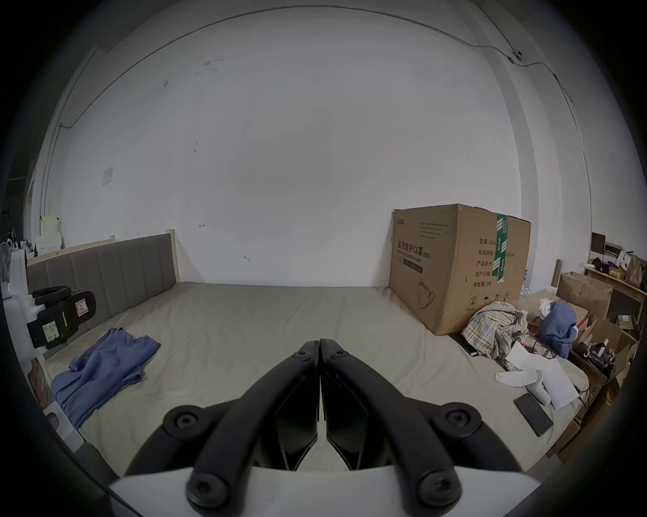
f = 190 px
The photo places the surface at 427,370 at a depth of 43.9 centimeters.
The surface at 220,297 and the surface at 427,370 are 99.4 centimeters apart.
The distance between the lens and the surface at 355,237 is 113.9 centimeters.
